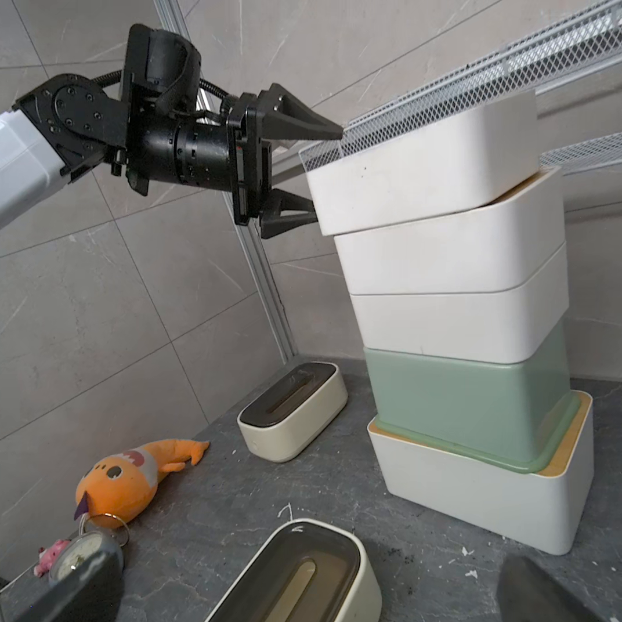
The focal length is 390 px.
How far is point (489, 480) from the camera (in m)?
0.375
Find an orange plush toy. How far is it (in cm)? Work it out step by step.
Pixel: (116, 489)
Edge pixels: (118, 454), (154, 495)
Size in the image = sqrt((154 - 118)**2 + (495 - 454)**2) = 55 px
True size ~ 8.4 cm
Distance = focal length * true size / size in the image = 390 * 8.4 / 55 = 59.6 cm
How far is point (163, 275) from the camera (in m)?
0.825
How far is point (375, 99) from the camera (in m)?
0.624
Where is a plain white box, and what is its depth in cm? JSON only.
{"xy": [445, 167], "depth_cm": 27.8}
